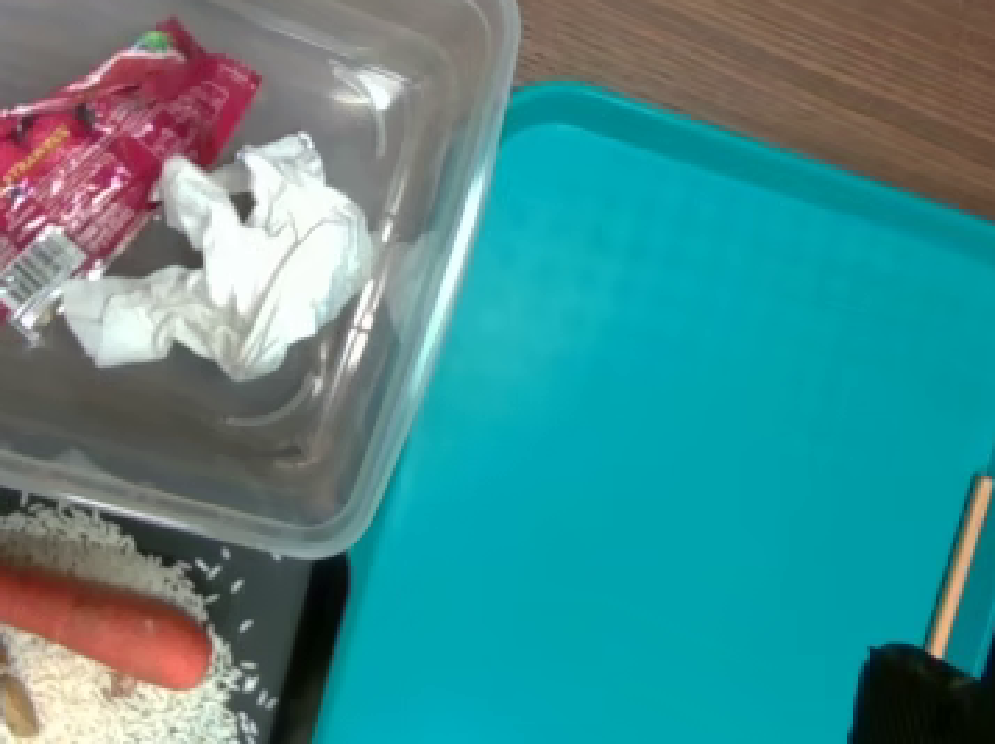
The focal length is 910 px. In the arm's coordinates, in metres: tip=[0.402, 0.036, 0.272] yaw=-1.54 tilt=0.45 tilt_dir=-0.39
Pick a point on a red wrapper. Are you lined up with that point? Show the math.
Red wrapper: pixel (18, 204)
Spot straight below the gripper: (292, 404)
Error right in the image ~ -0.098 m
Error up in the image ~ 0.075 m
Image right, in the arm's axes = (cos(yaw), sin(yaw)) = (cos(-1.54), sin(-1.54)) = (0.031, -1.000)
Image up, in the arm's axes = (-sin(yaw), cos(yaw)) = (1.000, 0.031)
Move = error right * image right + error up * image up = -0.098 * (0.031, -1.000) + 0.075 * (1.000, 0.031) = (0.072, 0.100) m
Target = tip + move = (0.402, 0.036) + (0.072, 0.100) = (0.474, 0.136) m
Length of the move = sqrt(0.072**2 + 0.100**2) = 0.123 m
Lined up (within 0.02 m)? 0.123 >= 0.02, so no
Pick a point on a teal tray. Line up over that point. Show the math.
Teal tray: pixel (762, 344)
Spot straight below the gripper: (292, 404)
Error right in the image ~ 0.206 m
Error up in the image ~ 0.025 m
Image right, in the arm's axes = (cos(yaw), sin(yaw)) = (cos(-1.54), sin(-1.54)) = (0.031, -1.000)
Image up, in the arm's axes = (-sin(yaw), cos(yaw)) = (1.000, 0.031)
Move = error right * image right + error up * image up = 0.206 * (0.031, -1.000) + 0.025 * (1.000, 0.031) = (0.031, -0.205) m
Target = tip + move = (0.402, 0.036) + (0.031, -0.205) = (0.433, -0.169) m
Length of the move = sqrt(0.031**2 + (-0.205)**2) = 0.207 m
Lined up before the move (within 0.02 m)? 0.207 >= 0.02, so no
